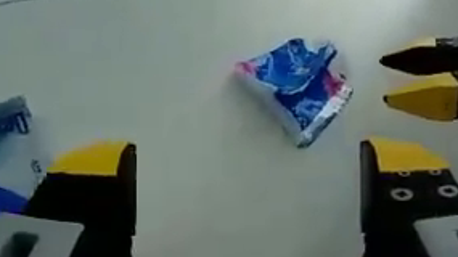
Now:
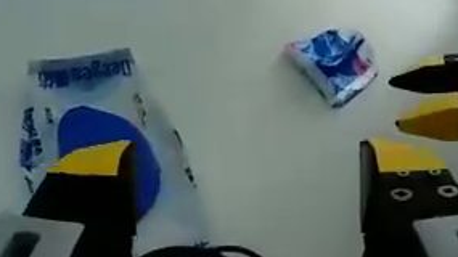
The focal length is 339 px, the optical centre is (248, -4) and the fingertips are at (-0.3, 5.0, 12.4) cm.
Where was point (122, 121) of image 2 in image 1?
[17, 197]
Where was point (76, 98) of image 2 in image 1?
out of view
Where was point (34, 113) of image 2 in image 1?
out of view
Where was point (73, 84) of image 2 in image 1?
out of view
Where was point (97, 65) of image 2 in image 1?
out of view
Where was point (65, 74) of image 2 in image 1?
out of view
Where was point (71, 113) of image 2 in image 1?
out of view
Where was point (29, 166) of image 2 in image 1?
out of view
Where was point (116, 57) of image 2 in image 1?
[6, 111]
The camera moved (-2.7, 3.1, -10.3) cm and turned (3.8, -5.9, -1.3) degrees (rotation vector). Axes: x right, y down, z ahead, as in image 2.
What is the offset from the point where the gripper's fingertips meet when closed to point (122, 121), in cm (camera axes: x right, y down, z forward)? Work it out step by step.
In image 1: (17, 197)
Lens distortion: too large to triangulate
Depth ≈ 25.7 cm
Right of the camera ≈ -10.5 cm
Down from the camera ≈ 10.5 cm
From the fingertips = (right, down, depth) − fingertips = (-10.5, 10.5, 25.7) − (-0.3, 5.0, 12.4) = (-10.2, 5.5, 13.3) cm
Would closing now pinch that exact spot? no
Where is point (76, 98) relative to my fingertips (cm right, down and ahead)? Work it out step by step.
In image 1: out of view, so can't triangulate
Depth ≈ 25.6 cm
Right of the camera ≈ -14.8 cm
Down from the camera ≈ 8.9 cm
From the fingertips = (right, down, depth) − fingertips = (-14.8, 8.9, 25.6) − (-0.3, 5.0, 12.4) = (-14.5, 3.9, 13.2) cm
Would closing now pinch that exact spot? no
